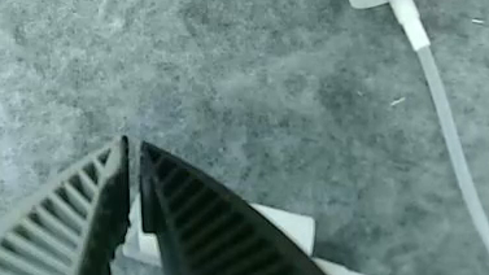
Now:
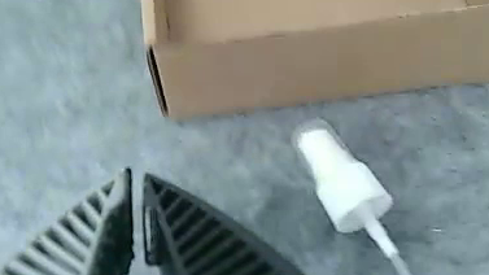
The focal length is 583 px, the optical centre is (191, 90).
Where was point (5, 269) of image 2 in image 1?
on the gripper
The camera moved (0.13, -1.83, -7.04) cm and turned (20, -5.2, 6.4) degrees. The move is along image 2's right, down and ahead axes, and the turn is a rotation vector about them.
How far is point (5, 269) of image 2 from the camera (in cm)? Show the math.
In image 1: it moves with the camera, so can't triangulate
Estimated depth ≈ 9.3 cm
